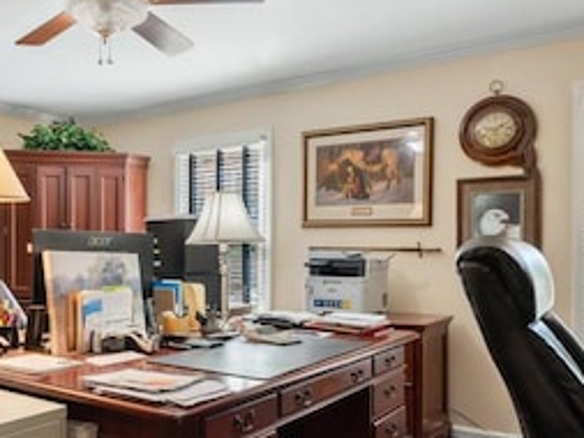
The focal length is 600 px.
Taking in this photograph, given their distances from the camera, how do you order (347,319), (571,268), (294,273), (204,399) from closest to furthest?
1. (204,399)
2. (347,319)
3. (571,268)
4. (294,273)

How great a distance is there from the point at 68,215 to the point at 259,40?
2175mm

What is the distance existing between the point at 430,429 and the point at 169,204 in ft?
9.28

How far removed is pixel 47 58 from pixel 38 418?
10.1 ft

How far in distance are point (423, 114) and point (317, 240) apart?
3.75 feet

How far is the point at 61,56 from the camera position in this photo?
3.85 metres

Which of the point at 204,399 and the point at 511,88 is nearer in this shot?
the point at 204,399

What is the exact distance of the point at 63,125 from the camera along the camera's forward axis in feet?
16.0

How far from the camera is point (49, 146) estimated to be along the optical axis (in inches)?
186

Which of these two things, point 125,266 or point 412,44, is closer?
point 125,266

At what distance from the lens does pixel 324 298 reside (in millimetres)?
3860

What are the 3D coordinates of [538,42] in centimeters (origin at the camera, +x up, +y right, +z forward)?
(102, 139, 387)

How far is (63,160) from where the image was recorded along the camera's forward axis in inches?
184

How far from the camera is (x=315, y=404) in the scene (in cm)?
205

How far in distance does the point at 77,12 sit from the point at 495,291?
1.86 metres

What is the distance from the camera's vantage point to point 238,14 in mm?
3329

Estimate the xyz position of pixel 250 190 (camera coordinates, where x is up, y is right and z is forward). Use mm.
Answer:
(224, -382, 4872)

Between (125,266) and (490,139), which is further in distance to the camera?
(490,139)

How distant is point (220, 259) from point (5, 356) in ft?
3.93

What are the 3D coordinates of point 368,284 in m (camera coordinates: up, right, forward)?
(-0.42, 0.43, 3.80)

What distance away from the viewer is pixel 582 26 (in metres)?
3.73

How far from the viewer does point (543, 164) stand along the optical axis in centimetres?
383

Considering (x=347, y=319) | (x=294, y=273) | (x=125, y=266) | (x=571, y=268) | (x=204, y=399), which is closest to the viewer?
(x=204, y=399)
